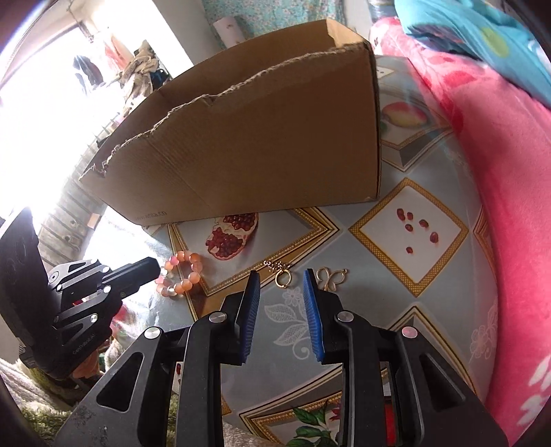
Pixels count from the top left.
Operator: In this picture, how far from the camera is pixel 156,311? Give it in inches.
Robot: 6.5in
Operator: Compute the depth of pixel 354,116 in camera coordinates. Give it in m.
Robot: 0.086m
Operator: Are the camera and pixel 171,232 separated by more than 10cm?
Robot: yes
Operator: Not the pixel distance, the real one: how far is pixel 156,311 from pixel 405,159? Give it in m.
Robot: 0.264m
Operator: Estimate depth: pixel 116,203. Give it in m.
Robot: 0.188m
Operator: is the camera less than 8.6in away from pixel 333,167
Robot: yes
